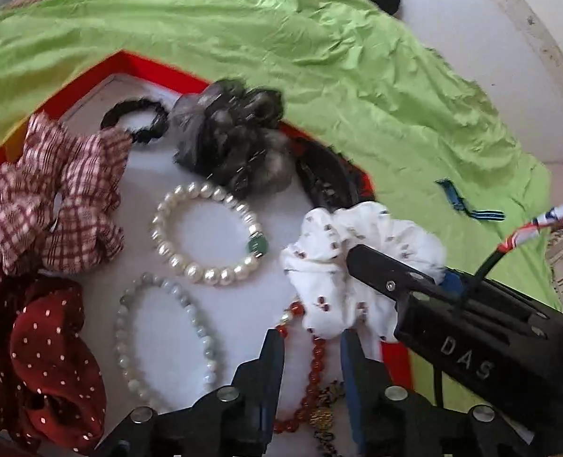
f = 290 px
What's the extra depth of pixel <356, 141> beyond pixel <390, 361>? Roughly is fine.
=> 20 cm
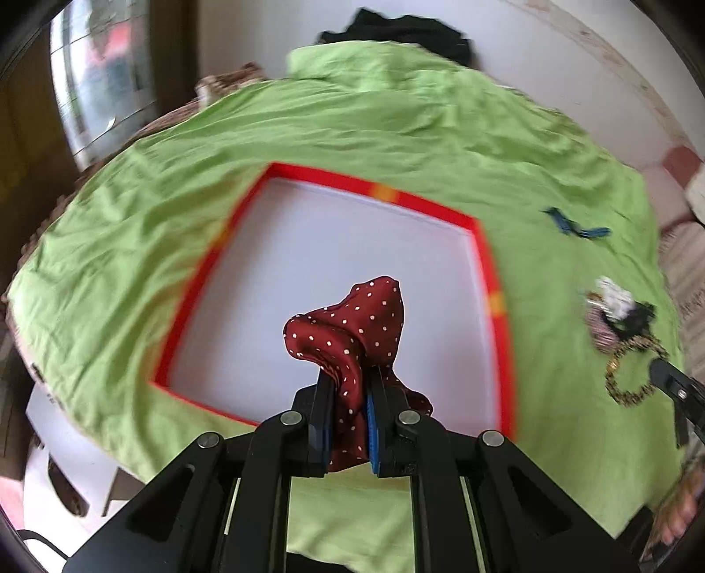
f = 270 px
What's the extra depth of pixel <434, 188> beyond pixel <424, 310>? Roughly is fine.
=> 13 cm
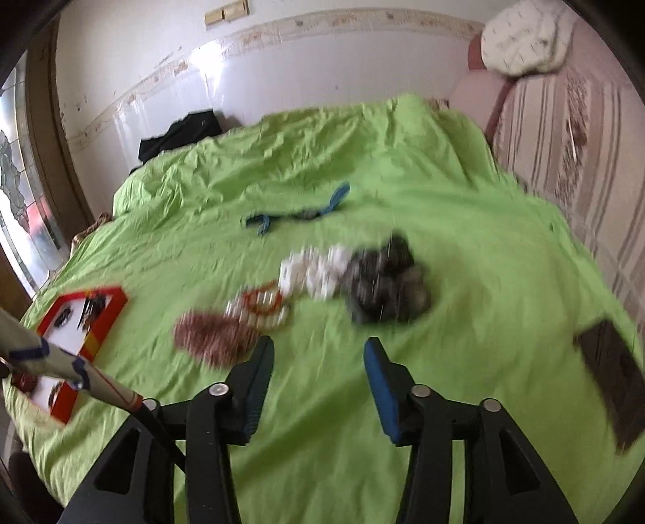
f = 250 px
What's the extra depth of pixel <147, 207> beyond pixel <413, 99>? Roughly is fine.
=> 13 cm
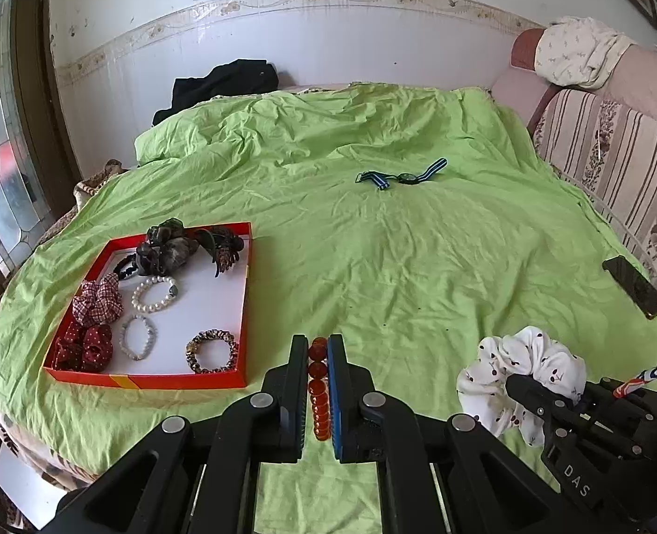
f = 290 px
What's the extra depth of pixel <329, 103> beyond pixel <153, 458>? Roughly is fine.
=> 59 cm
